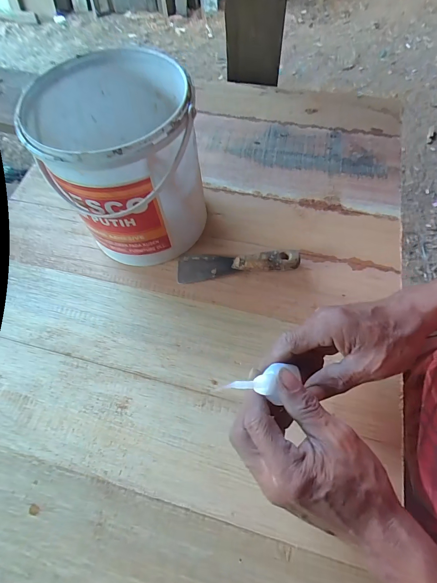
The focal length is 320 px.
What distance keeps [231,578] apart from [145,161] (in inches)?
15.51

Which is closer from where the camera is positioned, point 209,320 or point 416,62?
point 209,320

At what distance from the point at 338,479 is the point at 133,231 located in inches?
12.52

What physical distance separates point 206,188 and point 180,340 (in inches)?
9.97

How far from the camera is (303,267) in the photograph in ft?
1.438

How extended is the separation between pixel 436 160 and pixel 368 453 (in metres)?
1.935

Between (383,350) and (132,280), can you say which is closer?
(383,350)

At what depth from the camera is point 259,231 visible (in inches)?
18.51

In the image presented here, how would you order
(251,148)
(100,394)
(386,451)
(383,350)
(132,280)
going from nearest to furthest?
(383,350) < (386,451) < (100,394) < (132,280) < (251,148)

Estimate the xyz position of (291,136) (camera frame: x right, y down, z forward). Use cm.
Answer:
(12.7, -26.9, 55.7)

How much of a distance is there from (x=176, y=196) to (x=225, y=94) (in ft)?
1.222

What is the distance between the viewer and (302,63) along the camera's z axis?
2.183 metres

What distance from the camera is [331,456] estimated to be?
0.234 meters

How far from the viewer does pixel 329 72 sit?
2.205 metres

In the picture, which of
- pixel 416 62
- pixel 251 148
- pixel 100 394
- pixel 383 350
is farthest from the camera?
pixel 416 62

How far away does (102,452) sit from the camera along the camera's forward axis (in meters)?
0.350

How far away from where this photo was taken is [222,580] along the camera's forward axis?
29.3 cm

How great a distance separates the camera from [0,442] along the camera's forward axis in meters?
0.361

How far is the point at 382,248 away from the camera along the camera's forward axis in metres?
0.445

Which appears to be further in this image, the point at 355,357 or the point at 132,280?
the point at 132,280

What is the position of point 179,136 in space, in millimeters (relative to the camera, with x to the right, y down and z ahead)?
(-38, -151, 313)

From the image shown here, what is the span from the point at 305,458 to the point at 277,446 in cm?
2.2

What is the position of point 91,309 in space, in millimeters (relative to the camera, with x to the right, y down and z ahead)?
(-171, 24, 431)
